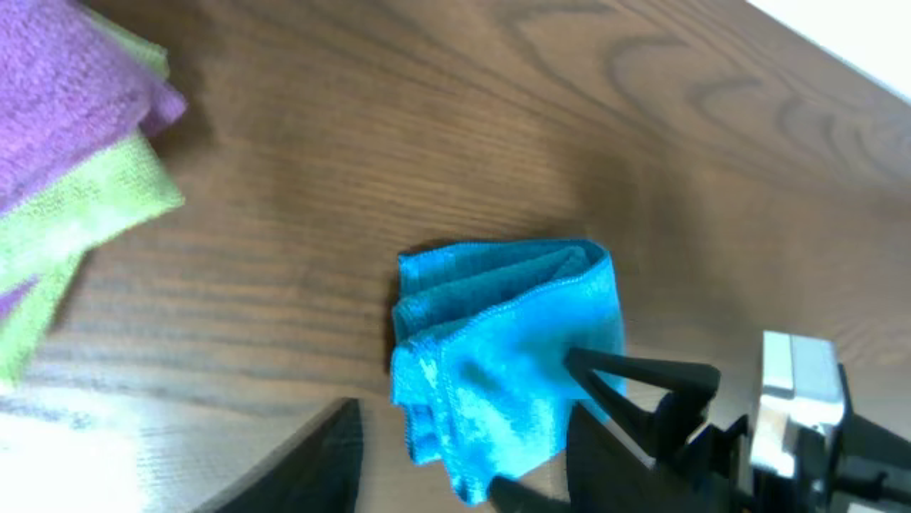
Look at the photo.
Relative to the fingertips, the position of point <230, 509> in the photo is lower.
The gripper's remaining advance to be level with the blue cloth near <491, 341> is 130mm.
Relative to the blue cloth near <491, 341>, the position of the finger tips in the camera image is lower.
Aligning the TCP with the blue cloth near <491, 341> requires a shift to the right.
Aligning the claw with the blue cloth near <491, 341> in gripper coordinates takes 18mm right and 76mm down.
